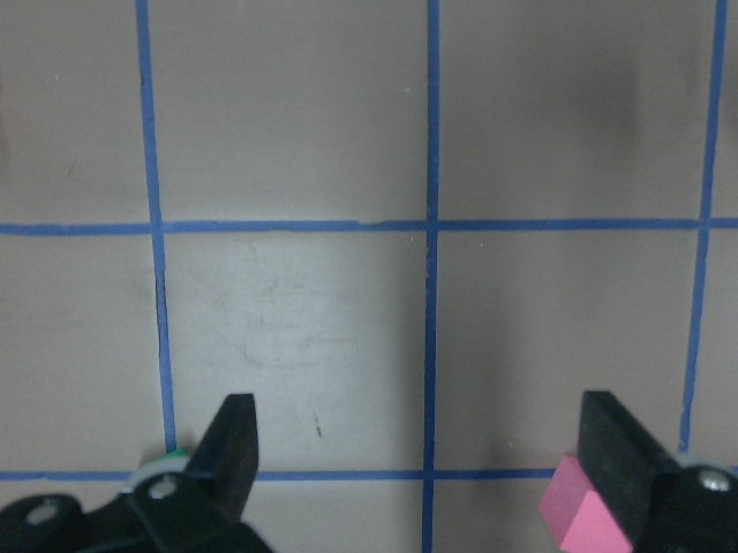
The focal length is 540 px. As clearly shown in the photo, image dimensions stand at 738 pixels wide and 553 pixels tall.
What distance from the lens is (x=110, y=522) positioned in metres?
0.097

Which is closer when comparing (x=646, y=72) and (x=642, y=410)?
(x=646, y=72)

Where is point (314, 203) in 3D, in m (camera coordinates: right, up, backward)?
(-0.055, 0.062, -0.464)

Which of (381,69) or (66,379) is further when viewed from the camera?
(66,379)

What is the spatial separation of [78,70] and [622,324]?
51.4cm

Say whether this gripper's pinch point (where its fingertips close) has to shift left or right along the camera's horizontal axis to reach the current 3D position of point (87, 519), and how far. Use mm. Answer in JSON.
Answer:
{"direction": "left", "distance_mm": 65}

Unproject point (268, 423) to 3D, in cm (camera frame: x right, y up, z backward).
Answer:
(-10.1, -13.6, -49.5)

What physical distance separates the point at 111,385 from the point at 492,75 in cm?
43.1

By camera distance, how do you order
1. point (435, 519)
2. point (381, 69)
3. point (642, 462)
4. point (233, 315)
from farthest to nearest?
point (435, 519) → point (233, 315) → point (381, 69) → point (642, 462)

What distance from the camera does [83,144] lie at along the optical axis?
45.3 cm

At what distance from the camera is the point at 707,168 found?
464 mm

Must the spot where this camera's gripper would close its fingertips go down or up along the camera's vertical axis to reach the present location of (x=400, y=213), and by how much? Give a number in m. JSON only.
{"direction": "up", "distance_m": 0.092}

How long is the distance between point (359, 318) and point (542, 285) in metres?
0.165

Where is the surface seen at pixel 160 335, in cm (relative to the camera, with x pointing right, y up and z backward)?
(-19.3, -5.4, -48.0)

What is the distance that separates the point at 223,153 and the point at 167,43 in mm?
98

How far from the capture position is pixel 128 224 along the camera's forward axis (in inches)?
18.27

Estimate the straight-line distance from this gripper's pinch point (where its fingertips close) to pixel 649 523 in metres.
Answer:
0.079

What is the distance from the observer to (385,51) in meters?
0.446

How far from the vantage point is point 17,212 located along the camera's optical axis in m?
0.461

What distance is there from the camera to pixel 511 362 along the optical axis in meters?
0.489

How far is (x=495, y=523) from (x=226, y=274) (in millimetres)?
344

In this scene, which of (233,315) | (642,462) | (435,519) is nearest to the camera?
(642,462)

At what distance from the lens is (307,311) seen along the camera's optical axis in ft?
1.570

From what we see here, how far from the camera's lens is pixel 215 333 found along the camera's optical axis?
0.480 metres

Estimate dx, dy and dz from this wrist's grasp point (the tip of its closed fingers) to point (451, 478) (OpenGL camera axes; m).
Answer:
(0.057, -0.153, -0.347)

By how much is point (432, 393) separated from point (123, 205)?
0.318 meters
